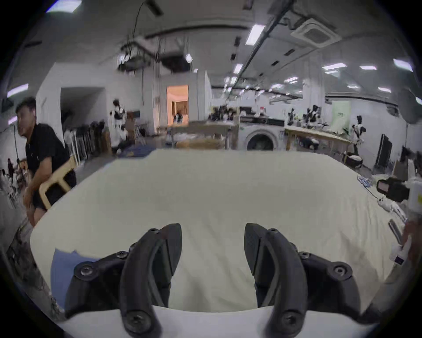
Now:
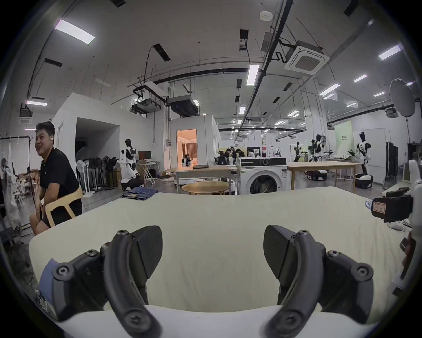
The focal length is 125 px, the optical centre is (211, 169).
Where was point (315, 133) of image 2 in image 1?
[312, 103]
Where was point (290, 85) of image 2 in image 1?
[293, 52]
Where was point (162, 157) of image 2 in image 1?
[151, 116]
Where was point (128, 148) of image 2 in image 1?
[116, 109]
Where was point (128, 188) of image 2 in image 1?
[118, 151]
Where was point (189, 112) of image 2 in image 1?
[180, 67]
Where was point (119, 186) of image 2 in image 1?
[109, 151]
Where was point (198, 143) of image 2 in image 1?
[190, 100]
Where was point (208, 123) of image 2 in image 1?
[200, 80]
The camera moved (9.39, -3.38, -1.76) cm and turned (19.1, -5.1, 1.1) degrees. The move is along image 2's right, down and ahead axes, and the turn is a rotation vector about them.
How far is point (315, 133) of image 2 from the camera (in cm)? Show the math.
Same point in image 1: (312, 103)
Lens distortion: too large to triangulate
Depth by eye ≈ 477.7 cm
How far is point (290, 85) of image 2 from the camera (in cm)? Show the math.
Same point in image 1: (293, 52)
Lens distortion: too large to triangulate
Depth by eye ≈ 559.7 cm
